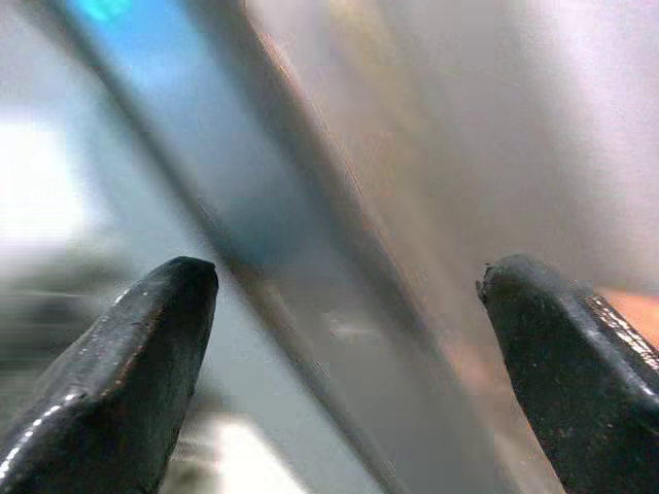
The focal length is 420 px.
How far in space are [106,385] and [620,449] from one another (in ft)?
0.25

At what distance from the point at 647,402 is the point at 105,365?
76mm

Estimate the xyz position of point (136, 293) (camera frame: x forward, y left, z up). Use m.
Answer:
(0.072, 0.034, -0.009)

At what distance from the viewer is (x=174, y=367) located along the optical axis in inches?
3.21

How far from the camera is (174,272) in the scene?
0.07m

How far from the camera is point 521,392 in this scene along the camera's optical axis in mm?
77

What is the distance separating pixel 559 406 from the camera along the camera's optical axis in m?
0.07

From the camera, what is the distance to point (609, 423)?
0.204 ft

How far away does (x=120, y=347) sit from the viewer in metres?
0.06

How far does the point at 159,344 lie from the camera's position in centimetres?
7.2

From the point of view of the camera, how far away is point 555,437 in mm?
71

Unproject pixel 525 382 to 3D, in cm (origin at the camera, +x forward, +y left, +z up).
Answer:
(7.6, -3.7, -2.6)

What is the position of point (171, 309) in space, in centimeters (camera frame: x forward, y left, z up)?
(7.1, 2.7, -1.1)

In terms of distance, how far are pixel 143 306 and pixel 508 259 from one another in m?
0.07

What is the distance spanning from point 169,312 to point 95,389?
1.7cm

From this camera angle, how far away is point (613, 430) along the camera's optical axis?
0.06 meters
